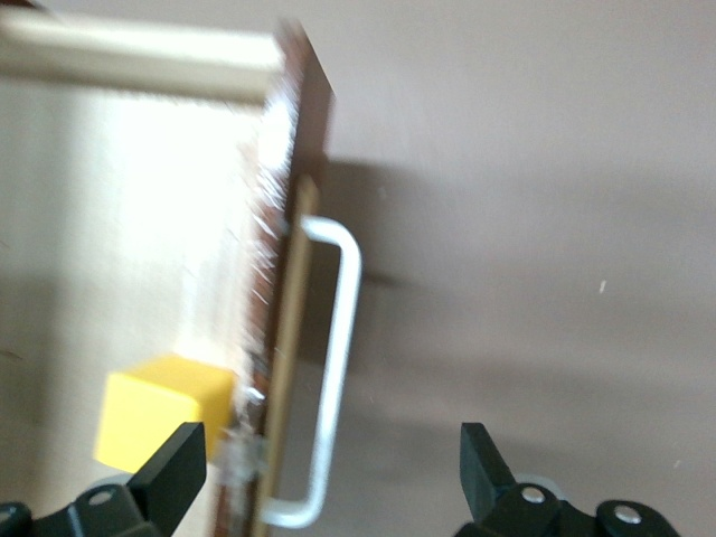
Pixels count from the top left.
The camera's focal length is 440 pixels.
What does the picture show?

A slightly blurry view past two black gripper fingers shows an open drawer with a pale handle and a yellow block inside, over a plain grey surface.

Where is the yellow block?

Inside the open drawer

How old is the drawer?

The photo can't show how old it is.

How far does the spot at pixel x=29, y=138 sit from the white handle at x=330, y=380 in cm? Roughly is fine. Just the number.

23

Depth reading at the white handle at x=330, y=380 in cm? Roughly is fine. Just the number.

23

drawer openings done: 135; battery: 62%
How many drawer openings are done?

135 drawer openings

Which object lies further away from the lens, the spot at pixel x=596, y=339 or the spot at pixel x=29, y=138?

spot at pixel x=596, y=339

